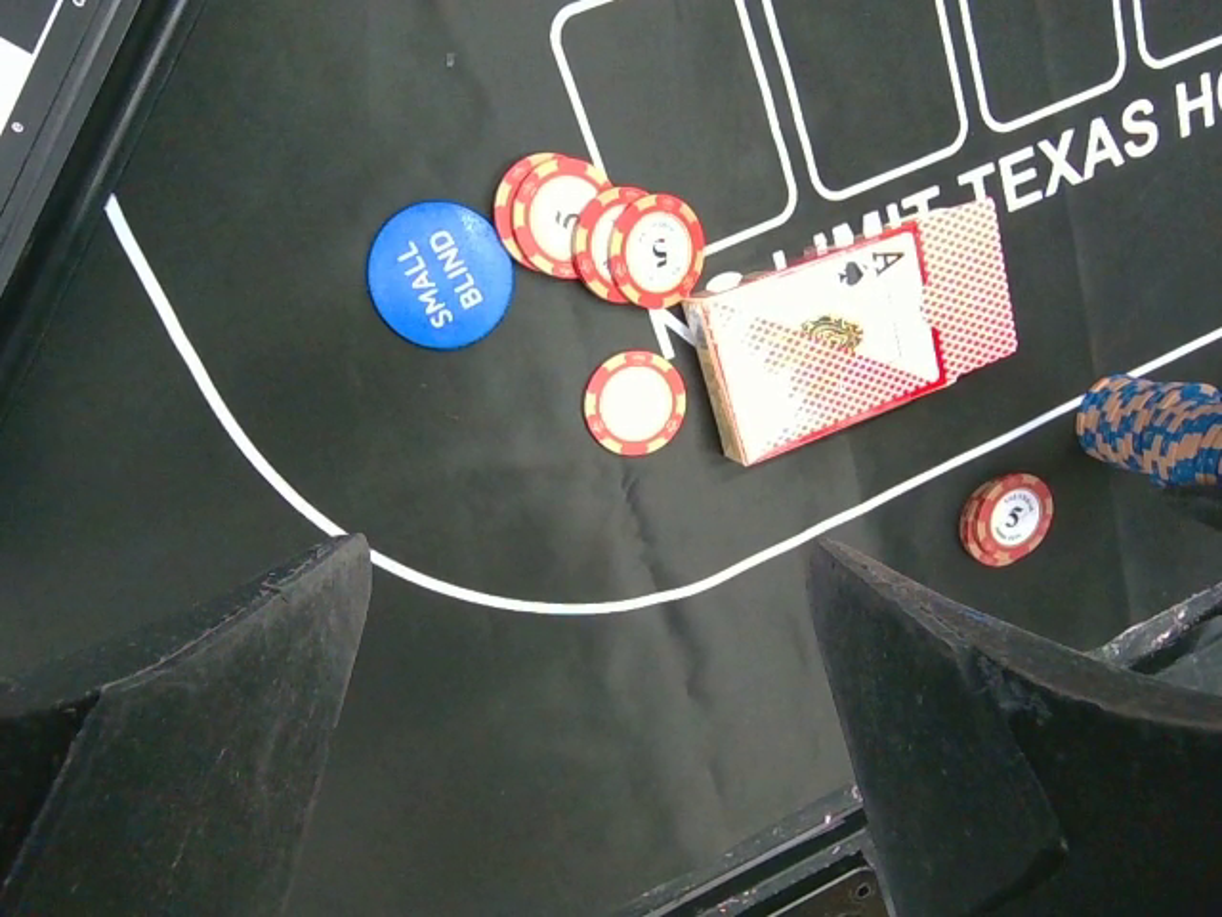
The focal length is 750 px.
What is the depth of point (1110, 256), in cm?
32.6
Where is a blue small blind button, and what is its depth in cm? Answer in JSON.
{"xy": [440, 274], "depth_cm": 25.5}
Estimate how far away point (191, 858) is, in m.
0.09
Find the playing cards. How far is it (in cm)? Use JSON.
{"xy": [841, 354], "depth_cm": 28.0}
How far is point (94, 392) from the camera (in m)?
0.24
